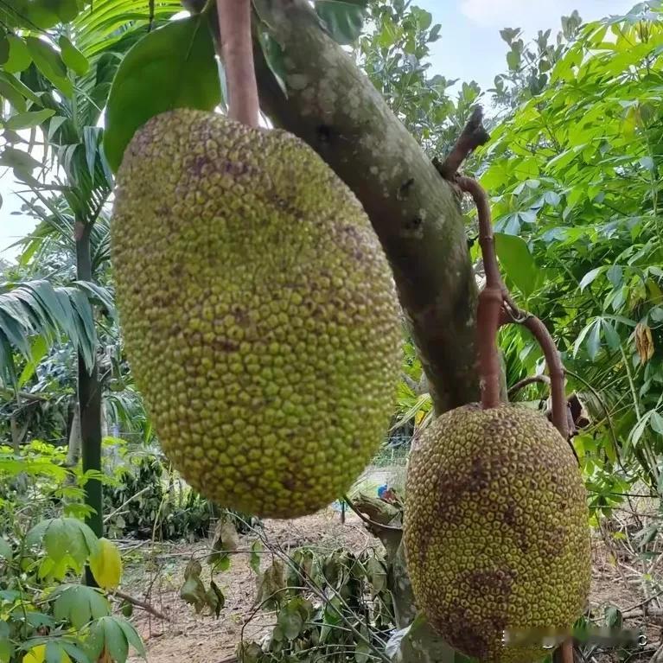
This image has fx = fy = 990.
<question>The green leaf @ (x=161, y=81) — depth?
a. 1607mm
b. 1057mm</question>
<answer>b</answer>
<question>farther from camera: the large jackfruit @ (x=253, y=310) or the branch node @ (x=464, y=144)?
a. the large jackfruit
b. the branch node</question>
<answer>b</answer>
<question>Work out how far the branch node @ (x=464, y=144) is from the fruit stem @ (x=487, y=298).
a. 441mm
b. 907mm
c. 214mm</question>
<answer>c</answer>
